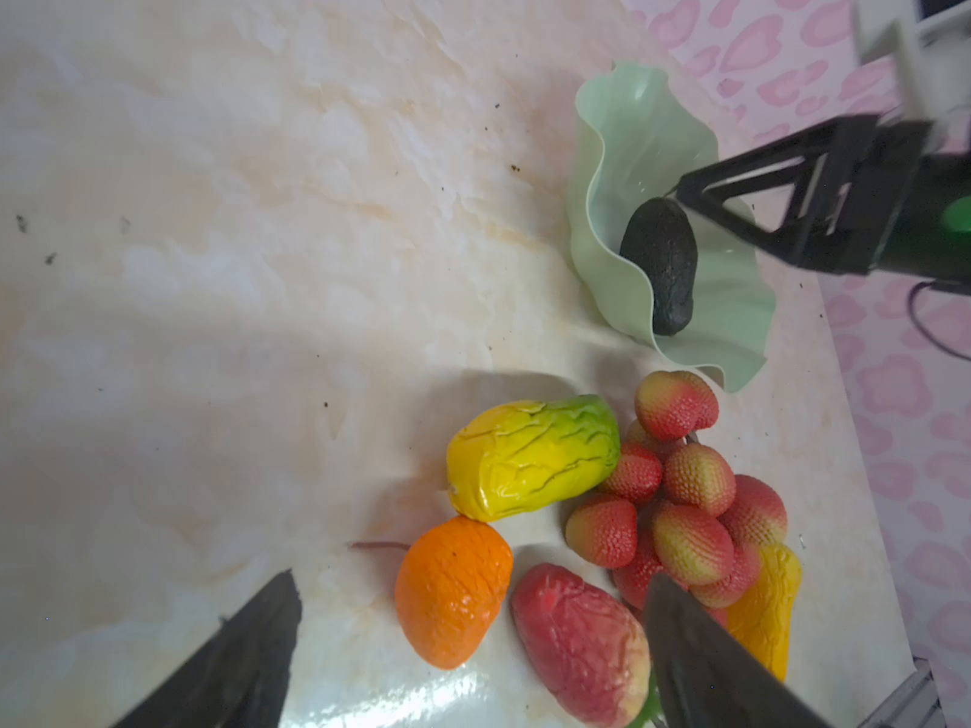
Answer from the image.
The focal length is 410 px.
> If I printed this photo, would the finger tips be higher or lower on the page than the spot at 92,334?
Lower.
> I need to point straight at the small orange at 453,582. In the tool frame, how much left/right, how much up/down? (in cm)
left 0.5, down 4.8
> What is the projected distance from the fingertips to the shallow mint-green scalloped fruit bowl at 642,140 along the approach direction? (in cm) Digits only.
30.6
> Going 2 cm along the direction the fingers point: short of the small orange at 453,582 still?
Yes.
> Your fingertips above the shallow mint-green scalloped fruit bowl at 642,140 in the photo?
No.
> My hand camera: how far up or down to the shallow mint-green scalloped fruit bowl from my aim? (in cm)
up 9.0
